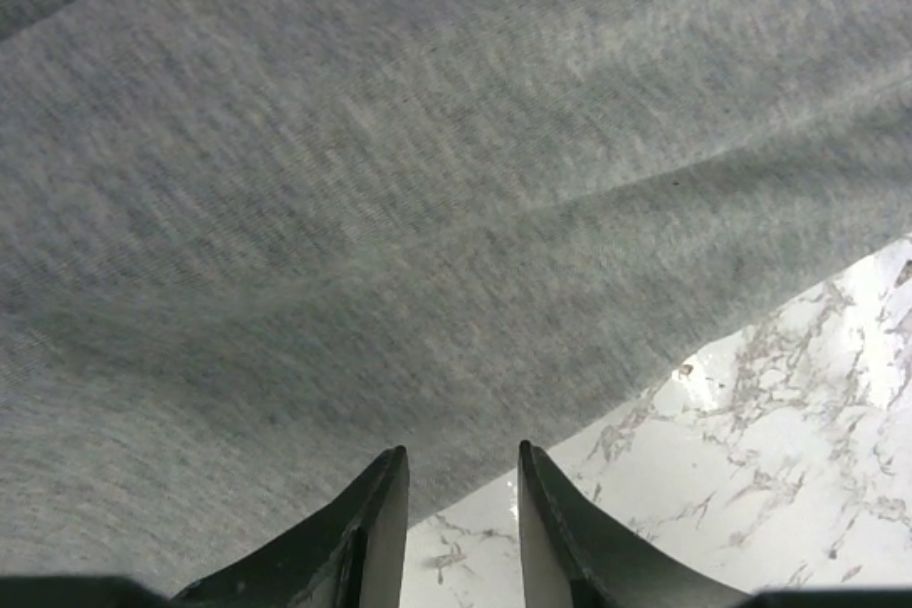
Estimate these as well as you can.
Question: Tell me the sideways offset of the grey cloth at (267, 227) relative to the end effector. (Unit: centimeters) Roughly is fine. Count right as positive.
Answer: -3

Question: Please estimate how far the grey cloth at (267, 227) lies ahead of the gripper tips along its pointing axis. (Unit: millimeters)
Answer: 6

